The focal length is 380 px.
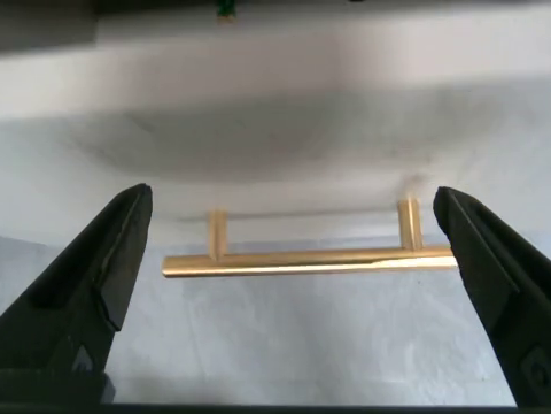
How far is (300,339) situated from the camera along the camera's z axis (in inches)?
24.20

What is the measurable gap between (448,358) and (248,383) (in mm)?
315

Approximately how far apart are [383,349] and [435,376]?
0.277ft

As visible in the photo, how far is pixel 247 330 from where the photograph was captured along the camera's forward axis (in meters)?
0.630

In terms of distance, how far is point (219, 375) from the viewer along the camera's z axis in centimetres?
61.8

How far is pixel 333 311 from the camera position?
0.616 meters

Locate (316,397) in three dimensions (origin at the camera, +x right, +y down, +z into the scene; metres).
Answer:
(0.064, 0.297, 0.588)

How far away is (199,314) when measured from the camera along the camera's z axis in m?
0.645

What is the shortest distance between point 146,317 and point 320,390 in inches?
12.57

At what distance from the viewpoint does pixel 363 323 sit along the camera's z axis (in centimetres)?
60.7

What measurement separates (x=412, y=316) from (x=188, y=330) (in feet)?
1.218

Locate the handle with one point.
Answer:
(303, 263)

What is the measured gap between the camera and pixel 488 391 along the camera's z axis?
1.856 feet

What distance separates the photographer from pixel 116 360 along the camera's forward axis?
25.28 inches

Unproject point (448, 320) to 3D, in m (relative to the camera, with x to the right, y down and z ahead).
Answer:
(0.271, 0.178, 0.593)
